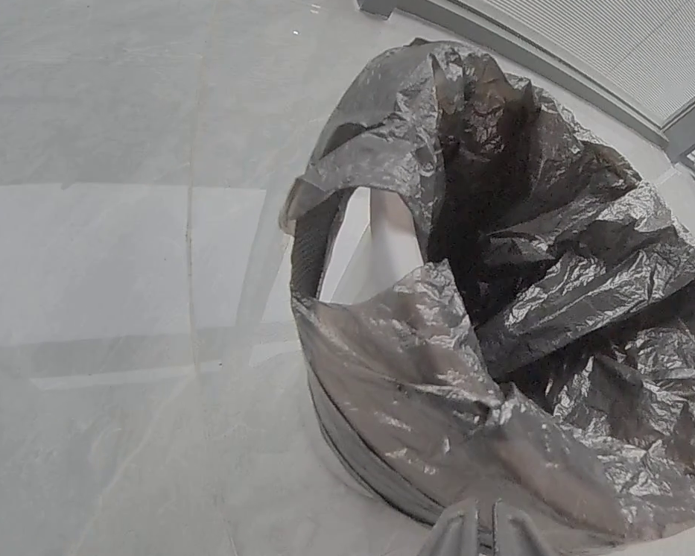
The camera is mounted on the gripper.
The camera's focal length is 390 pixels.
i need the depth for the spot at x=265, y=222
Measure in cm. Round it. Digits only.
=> 40
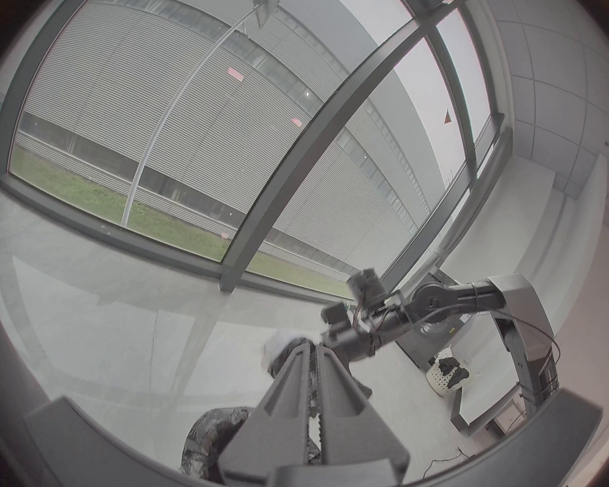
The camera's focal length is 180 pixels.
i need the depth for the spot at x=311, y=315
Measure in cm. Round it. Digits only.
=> 115
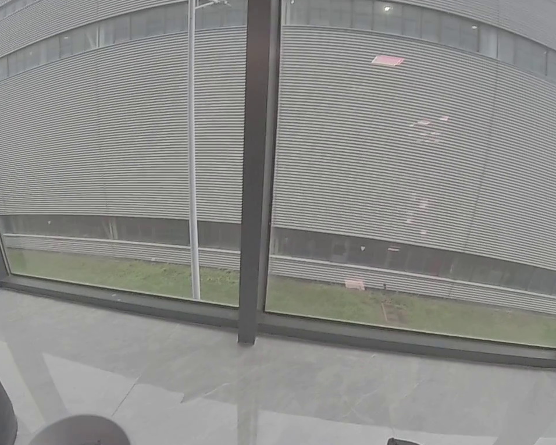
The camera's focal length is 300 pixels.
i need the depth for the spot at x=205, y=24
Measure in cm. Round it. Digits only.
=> 93
